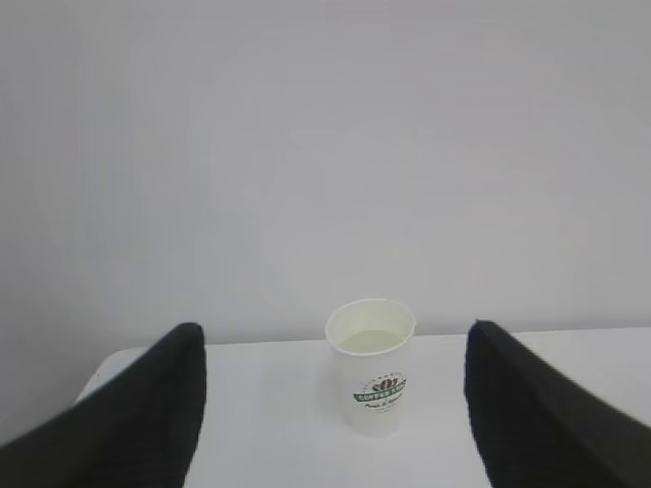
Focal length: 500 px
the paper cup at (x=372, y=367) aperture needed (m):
0.074
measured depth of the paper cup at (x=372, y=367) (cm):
44.3
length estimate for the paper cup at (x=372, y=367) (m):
0.129
